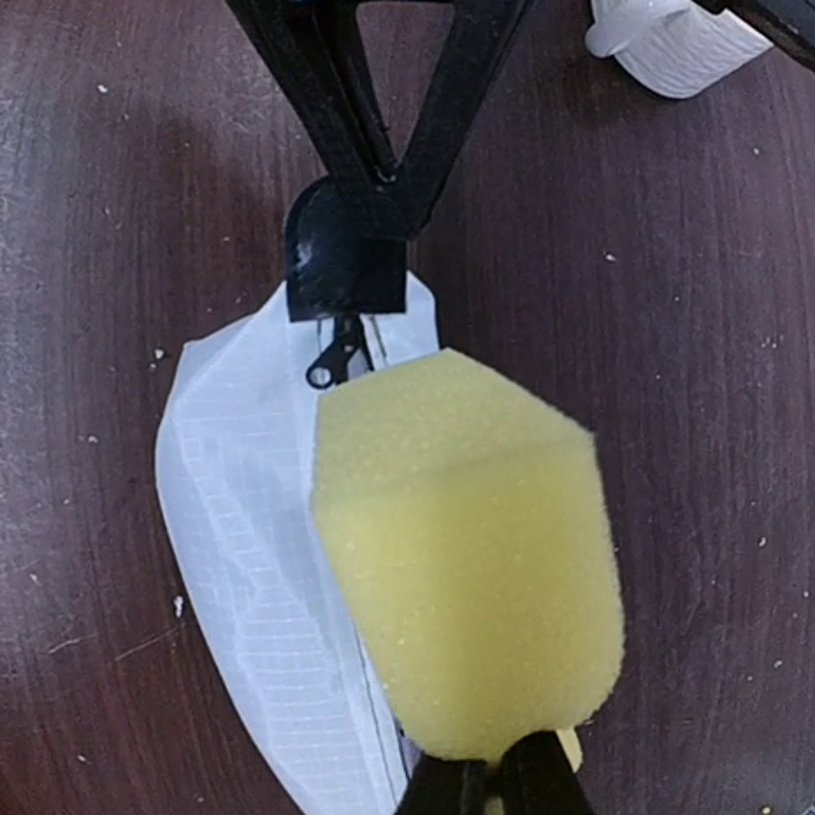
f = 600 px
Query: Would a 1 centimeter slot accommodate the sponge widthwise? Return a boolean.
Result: False
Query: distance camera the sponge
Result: Approx. 6.6 centimeters
